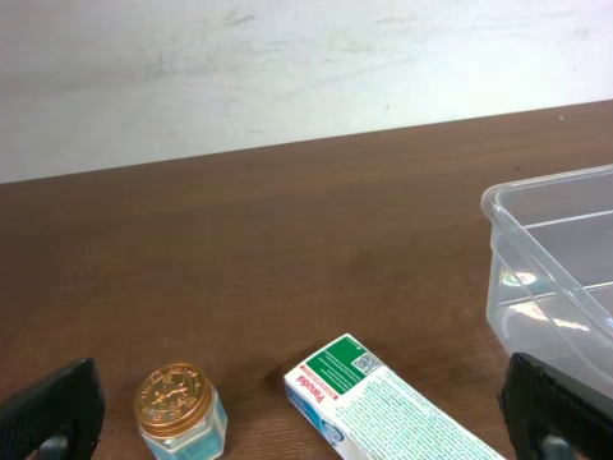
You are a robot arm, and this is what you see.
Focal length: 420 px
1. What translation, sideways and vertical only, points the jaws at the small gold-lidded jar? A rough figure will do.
6 cm to the left, 10 cm down
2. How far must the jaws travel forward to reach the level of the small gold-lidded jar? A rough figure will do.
8 cm
